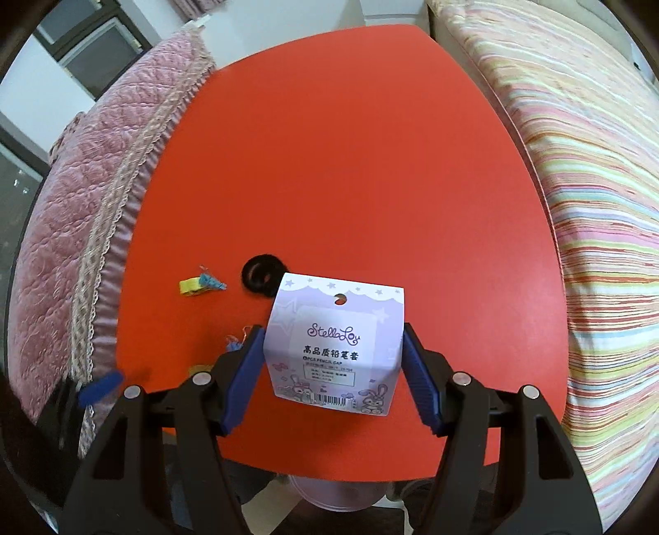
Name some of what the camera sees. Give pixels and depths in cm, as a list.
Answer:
- smooth red table (350, 165): 23.9 cm
- glossy lilac cardboard box (336, 346): 10.7 cm

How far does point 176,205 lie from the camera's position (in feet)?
0.972

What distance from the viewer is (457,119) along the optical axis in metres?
0.227

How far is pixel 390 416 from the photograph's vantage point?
0.529 ft

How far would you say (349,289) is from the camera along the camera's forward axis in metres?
0.123

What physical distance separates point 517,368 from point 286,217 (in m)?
0.244

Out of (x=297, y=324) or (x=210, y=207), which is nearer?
(x=297, y=324)

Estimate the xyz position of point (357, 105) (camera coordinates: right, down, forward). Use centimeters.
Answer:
(3.5, -19.9, 26.7)

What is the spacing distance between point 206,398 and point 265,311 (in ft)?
0.486

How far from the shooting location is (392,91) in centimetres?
26.3

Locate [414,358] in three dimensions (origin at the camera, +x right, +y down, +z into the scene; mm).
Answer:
(33, 36, 90)

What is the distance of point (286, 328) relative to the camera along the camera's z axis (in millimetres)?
114

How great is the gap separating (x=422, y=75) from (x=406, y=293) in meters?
0.310

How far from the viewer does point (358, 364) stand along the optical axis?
0.335ft

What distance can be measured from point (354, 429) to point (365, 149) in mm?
257

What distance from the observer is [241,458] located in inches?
6.84

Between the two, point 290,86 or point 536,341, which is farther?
point 290,86

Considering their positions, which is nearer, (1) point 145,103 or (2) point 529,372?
(2) point 529,372
